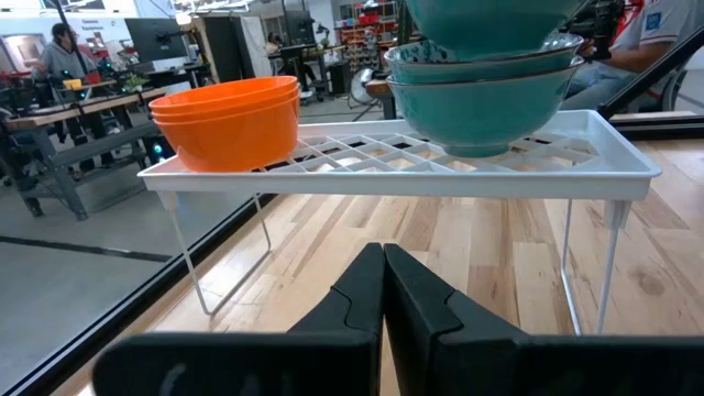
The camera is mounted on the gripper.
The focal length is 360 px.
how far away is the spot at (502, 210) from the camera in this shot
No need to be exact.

About 460 mm.

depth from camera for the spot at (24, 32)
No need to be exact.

About 3076 mm.

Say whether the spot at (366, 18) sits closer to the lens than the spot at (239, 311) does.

No.

